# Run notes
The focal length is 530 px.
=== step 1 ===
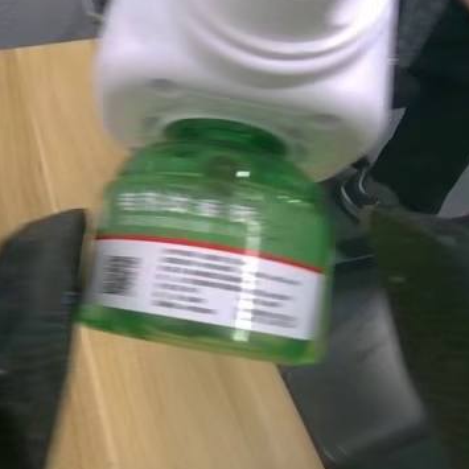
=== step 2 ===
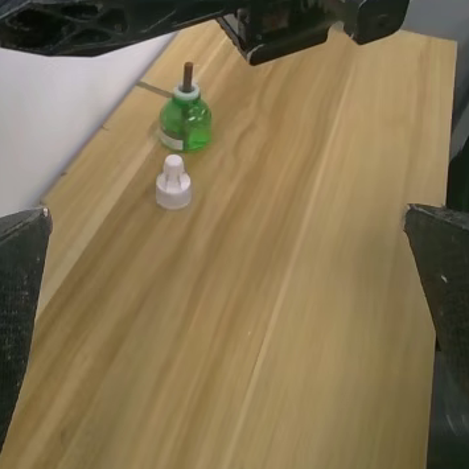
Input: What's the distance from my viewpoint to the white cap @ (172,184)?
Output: Around 38.3 centimetres.
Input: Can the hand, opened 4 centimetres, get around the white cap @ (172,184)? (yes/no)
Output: Yes.
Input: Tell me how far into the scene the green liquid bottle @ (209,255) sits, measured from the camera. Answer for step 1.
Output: Around 7.4 centimetres.
